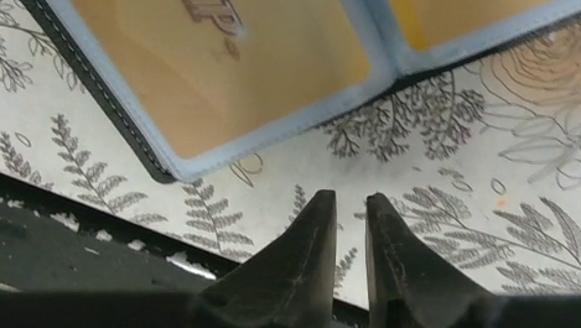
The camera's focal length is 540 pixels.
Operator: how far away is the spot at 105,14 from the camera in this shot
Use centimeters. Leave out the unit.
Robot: 12.3
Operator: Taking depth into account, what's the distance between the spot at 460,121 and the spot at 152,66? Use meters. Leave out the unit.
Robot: 0.079
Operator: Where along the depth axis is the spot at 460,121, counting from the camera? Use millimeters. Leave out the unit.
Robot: 141
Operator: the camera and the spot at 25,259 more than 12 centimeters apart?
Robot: yes
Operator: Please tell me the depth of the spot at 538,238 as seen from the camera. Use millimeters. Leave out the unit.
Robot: 156
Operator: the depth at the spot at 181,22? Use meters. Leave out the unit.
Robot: 0.122
